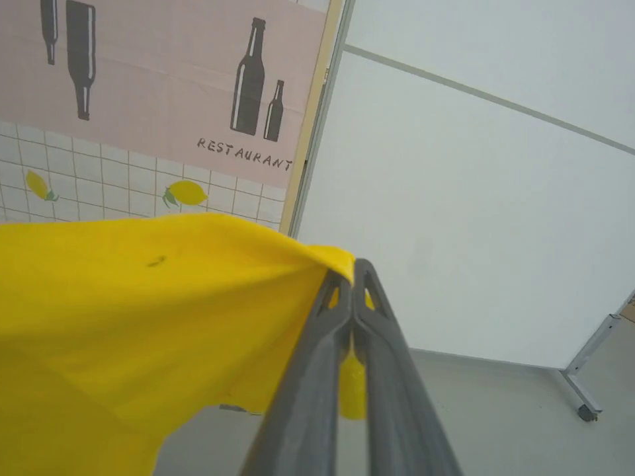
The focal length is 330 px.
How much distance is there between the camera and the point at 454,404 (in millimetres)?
1032

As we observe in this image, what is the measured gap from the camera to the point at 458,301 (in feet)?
3.30

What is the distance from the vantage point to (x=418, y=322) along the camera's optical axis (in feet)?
3.44

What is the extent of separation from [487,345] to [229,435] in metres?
0.87

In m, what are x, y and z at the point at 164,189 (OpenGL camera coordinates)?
(-0.300, 0.096, -0.662)

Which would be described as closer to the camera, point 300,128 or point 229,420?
point 300,128

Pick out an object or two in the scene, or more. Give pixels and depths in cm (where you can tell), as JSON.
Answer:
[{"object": "garment", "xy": [83, 317]}, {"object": "white partition", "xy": [513, 198], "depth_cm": 83.6}]

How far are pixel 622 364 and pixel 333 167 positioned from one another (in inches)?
63.59

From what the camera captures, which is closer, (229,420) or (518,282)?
(229,420)

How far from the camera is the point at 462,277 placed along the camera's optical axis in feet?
3.16

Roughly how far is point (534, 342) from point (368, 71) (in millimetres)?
1082

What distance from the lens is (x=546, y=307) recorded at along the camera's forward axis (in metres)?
1.03

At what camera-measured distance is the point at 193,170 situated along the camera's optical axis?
64.9cm

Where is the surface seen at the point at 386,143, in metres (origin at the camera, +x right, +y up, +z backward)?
(0.165, 0.225, -0.759)

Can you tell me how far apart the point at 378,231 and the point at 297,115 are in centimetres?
40.2

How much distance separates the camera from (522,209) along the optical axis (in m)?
0.85

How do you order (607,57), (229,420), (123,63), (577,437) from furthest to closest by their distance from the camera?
(577,437) > (229,420) > (607,57) > (123,63)

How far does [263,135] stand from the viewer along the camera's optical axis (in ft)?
2.05
